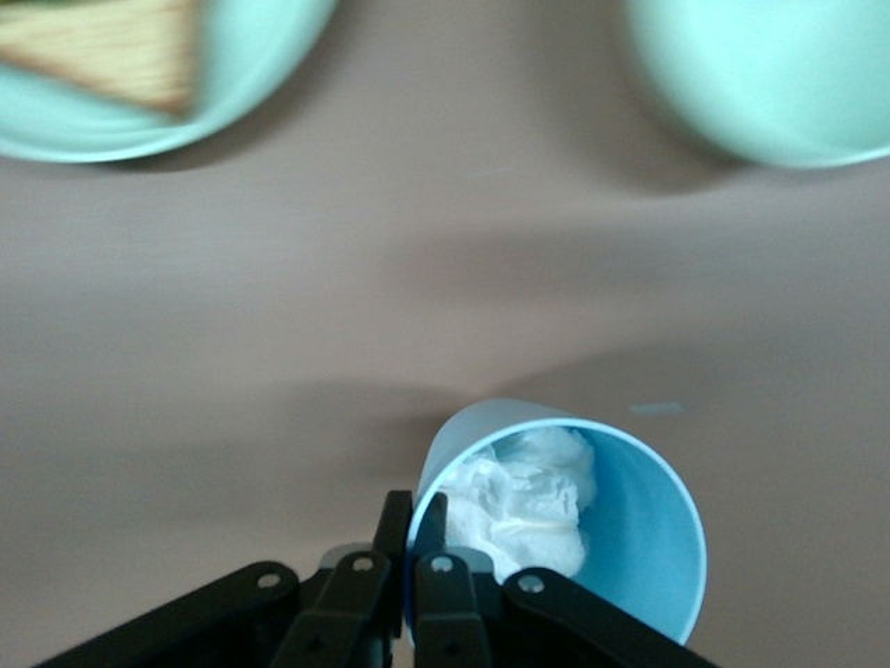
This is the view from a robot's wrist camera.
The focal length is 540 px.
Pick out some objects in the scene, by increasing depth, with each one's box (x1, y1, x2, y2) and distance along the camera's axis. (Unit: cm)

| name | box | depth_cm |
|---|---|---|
| bread slice | [0, 0, 203, 116] | 19.3 |
| crumpled white tissue | [439, 427, 597, 583] | 19.5 |
| mint green plate | [0, 0, 337, 163] | 20.8 |
| mint green plate | [627, 0, 890, 167] | 21.9 |

